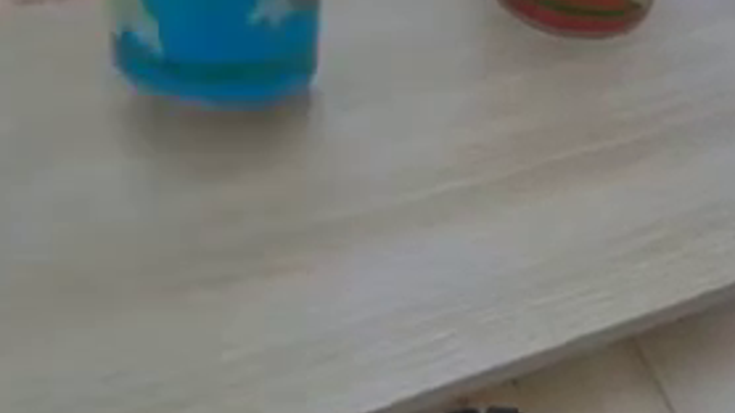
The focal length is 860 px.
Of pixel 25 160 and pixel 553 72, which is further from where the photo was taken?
pixel 553 72

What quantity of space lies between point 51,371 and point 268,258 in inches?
2.79

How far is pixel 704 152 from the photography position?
30.5cm

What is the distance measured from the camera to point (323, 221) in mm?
278

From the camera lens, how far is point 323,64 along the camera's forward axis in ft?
1.06

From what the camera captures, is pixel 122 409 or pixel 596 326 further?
pixel 596 326

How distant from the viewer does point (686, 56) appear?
33.6cm

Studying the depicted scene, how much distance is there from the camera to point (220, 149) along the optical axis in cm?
29.5

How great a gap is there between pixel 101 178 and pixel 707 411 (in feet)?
0.71

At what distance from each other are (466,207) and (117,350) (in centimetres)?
11.8

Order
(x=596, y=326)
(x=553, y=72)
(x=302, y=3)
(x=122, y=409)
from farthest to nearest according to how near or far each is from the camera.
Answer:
(x=553, y=72) → (x=302, y=3) → (x=596, y=326) → (x=122, y=409)

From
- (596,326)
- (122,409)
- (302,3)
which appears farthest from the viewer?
(302,3)

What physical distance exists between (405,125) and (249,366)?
0.11 meters

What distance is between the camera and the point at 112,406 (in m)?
0.23

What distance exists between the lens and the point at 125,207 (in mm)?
278

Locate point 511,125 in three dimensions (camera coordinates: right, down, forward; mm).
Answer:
(51, -28, 309)

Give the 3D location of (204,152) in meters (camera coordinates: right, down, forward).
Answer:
(-0.054, -0.017, 0.294)

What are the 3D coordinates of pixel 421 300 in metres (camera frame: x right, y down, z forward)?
(0.017, 0.029, 0.261)

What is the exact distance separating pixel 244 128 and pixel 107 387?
104 mm

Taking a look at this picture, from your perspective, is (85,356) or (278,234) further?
(278,234)

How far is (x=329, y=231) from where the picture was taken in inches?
10.85

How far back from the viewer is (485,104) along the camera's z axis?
1.033 feet
